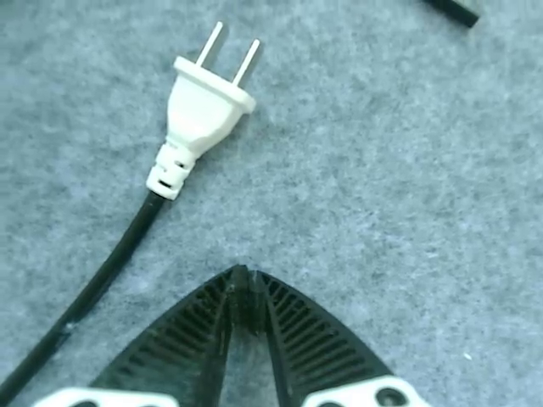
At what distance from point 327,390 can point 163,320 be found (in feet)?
0.144

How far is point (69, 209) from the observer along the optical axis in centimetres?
11.8

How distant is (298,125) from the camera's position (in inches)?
4.80

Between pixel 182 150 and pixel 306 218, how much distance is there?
0.043m

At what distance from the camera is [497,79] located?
4.90 inches

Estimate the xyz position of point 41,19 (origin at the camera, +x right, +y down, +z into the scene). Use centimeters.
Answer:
(-7.5, -5.7, 11.9)

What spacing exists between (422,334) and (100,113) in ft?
0.401

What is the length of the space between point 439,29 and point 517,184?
5.6 centimetres

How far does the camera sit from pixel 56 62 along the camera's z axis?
119 millimetres

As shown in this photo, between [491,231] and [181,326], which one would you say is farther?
[491,231]

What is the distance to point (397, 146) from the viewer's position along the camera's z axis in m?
0.123

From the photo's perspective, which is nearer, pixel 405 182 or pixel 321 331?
pixel 321 331

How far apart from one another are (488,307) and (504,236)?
2.3 cm

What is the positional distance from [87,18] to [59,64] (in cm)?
1.7

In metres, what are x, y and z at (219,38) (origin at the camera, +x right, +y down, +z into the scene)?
(-0.019, -0.051, 0.118)

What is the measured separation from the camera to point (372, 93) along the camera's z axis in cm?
12.3

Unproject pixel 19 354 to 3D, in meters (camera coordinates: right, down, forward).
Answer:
(-0.080, 0.046, 0.116)

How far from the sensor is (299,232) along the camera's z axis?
12.1cm

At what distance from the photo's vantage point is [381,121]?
0.403 ft

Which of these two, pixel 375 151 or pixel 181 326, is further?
pixel 375 151

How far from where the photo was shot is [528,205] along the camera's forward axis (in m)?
0.123
